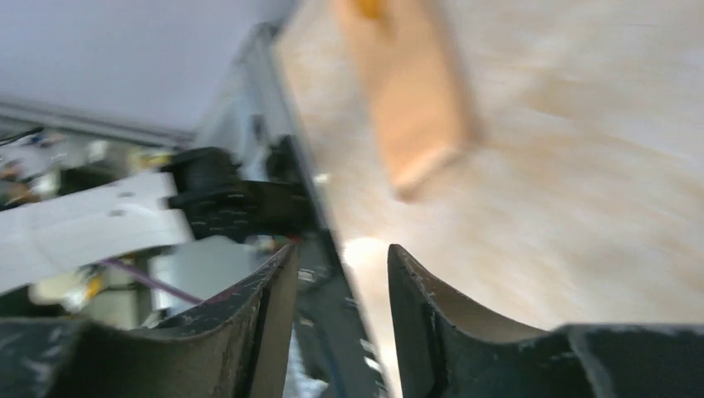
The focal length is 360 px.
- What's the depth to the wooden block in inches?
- approximately 12.6 inches
